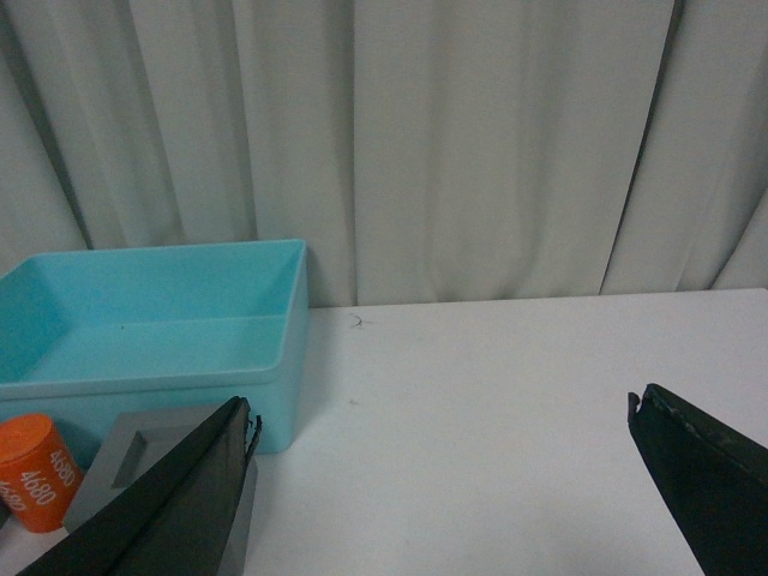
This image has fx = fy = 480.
Lining up the fingers on the square-recess cube means moving them eighteen centimetres to the left and nineteen centimetres down.
Seen from the camera, the square-recess cube lies at a depth of thirty-three centimetres.
From the fingertips, the distance to the cylinder comes to thirty-six centimetres.
